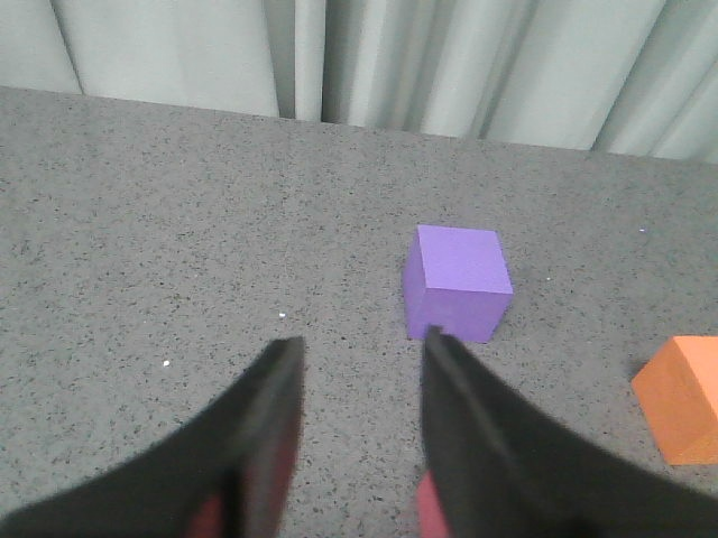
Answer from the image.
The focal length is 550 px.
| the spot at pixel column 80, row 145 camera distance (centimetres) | 50.6 |
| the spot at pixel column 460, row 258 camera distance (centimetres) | 38.6 |
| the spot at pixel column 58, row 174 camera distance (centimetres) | 47.6 |
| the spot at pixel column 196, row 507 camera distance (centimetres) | 6.1 |
